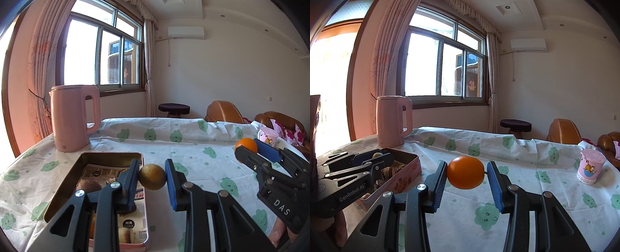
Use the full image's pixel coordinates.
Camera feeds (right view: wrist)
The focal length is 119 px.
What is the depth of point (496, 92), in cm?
230.6
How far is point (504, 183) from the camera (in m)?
0.082
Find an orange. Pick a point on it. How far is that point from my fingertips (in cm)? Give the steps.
Where the fingertips would meet: at (467, 166), depth ≈ 12.9 cm
Orange: at (465, 172), depth ≈ 10.6 cm
Forward = object depth - fingertip depth = 10.6 - 12.9 = -2.3 cm
Right of the fingertips ≈ -0.1 cm
Down from the fingertips ≈ 0.0 cm
Total distance = sqrt(forward^2 + right^2 + down^2) = sqrt((-2.3)^2 + (-0.1)^2 + 0.0^2) = 2.3 cm
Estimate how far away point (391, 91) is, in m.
0.966
